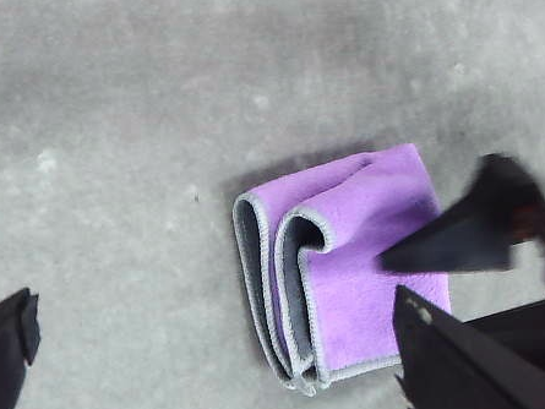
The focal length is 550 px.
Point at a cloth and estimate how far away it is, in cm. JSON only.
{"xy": [328, 240], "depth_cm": 26.1}
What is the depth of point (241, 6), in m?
0.322
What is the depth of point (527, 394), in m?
0.084
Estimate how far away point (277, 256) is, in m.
0.285
